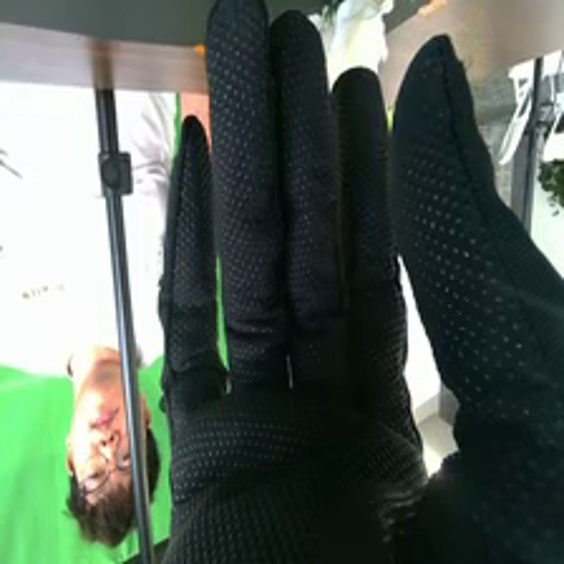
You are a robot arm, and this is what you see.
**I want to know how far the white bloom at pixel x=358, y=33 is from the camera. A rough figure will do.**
Looks like 18 cm.

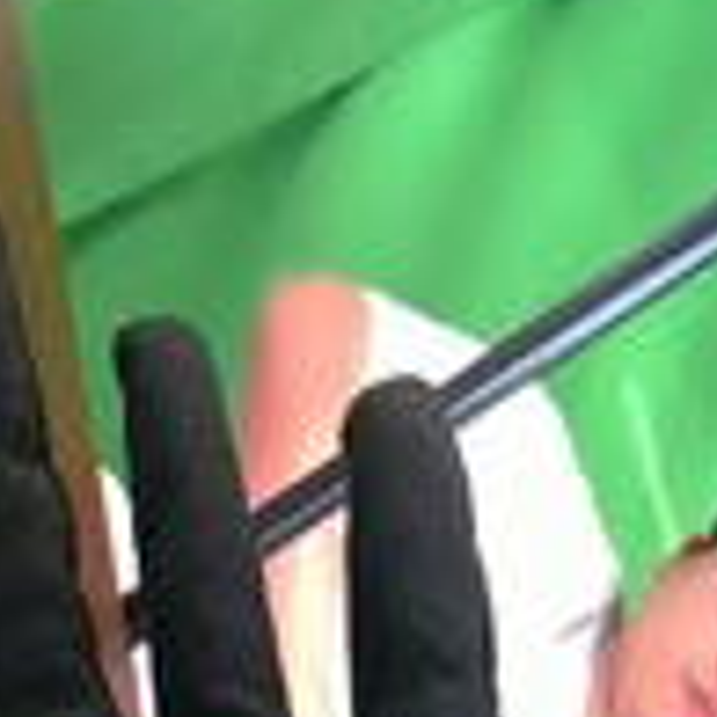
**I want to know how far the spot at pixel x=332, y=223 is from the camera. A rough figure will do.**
Looks like 147 cm.

